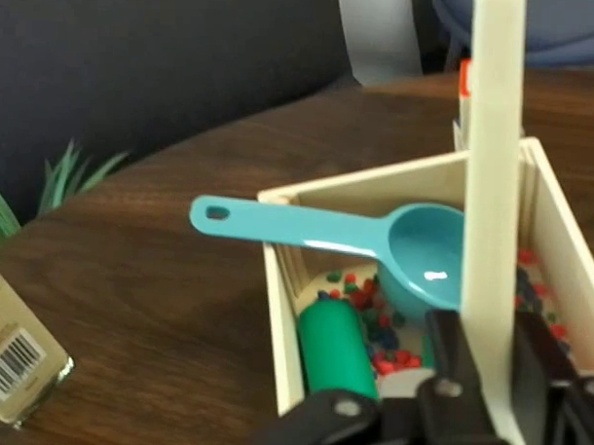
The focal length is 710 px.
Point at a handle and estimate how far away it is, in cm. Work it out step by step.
Location: (241, 219)
Opposite edges: (190, 211), (385, 239)
Span in the image = √((385 - 190)² + (239 - 211)²) = 197 px
True span ≈ 8.6 cm
Distance = focal length × true span / span in the image = 710 × 8.6 / 197 = 31.0 cm
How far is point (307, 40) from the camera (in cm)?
138.5
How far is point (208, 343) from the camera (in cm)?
35.7
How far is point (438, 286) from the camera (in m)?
0.32
